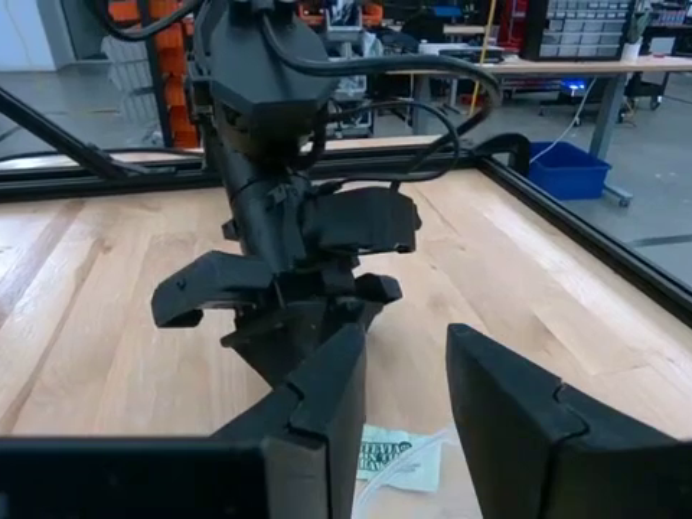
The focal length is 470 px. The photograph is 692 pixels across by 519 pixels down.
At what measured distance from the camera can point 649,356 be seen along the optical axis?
0.341 meters

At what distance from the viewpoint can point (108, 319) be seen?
0.386 meters

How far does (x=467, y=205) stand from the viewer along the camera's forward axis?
1.937 ft

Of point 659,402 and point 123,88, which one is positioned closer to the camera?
point 659,402

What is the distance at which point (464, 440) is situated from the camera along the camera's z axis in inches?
3.56

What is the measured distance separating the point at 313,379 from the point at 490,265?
1.352 ft

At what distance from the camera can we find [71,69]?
5266 millimetres

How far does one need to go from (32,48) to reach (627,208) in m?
5.721

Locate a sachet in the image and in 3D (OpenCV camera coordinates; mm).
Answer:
(389, 456), at (25, 113, 266)

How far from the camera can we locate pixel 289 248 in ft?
0.879

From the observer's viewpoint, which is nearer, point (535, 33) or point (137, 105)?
point (535, 33)

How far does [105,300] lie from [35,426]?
0.451ft

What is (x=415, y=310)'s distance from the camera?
394 mm

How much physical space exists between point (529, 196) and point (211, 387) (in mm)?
454

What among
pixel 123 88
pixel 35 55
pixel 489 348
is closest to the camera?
pixel 489 348

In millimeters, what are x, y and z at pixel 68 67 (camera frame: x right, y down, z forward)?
(-3158, -2191, 5361)

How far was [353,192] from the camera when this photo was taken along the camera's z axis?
0.861ft

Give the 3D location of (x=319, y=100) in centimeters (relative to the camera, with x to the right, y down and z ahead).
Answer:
(-1.3, -7.9, 23.3)
